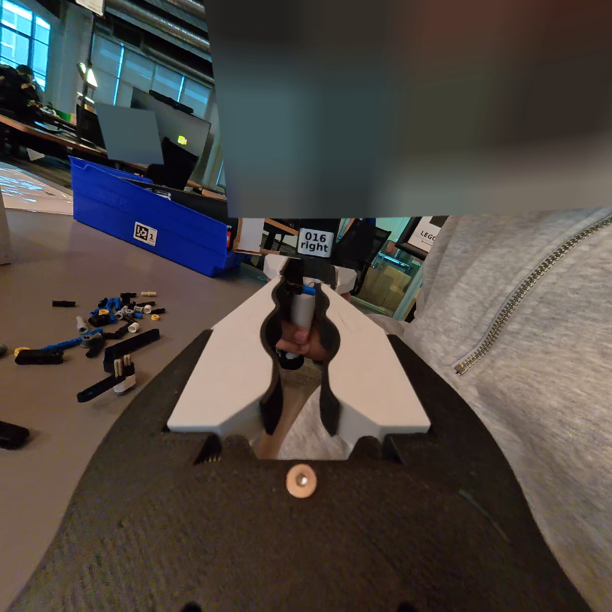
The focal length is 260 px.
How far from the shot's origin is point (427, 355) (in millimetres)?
194

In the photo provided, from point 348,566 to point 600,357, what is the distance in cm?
13.6

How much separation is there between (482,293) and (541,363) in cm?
6.4

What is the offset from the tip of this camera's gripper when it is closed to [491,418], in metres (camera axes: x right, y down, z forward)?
(0.100, 0.075, -0.014)

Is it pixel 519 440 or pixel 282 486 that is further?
pixel 519 440

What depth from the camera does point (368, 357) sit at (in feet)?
0.272

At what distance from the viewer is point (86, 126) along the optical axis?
8.445 ft

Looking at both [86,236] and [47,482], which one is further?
[86,236]

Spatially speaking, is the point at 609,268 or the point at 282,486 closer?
the point at 282,486

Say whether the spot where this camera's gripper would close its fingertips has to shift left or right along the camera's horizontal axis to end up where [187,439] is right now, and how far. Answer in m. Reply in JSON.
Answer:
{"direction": "left", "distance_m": 0.028}

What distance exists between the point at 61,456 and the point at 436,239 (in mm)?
366

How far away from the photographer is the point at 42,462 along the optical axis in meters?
0.131

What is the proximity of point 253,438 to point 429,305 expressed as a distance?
0.214 m

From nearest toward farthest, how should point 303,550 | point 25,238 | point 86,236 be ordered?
point 303,550, point 25,238, point 86,236

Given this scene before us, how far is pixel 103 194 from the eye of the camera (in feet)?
1.422

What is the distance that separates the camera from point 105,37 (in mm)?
4858

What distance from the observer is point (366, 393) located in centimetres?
7.2

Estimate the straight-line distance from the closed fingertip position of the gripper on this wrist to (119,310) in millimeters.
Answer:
229

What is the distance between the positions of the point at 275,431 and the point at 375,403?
173mm

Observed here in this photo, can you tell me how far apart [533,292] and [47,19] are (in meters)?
8.124

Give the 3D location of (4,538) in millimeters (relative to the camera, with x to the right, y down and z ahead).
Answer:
(-123, 94, 104)

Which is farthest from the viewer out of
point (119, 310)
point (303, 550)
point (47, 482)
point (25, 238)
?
point (25, 238)

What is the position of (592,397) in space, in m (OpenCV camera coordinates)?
(0.112, 0.036, 0.100)

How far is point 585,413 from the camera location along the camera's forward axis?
0.099 m

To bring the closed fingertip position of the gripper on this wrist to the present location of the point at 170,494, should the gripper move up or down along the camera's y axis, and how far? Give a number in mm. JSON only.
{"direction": "down", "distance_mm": 50}

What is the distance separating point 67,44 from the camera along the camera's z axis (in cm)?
467.5

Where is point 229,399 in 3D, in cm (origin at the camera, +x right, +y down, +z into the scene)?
(-2.1, 2.5, 6.9)
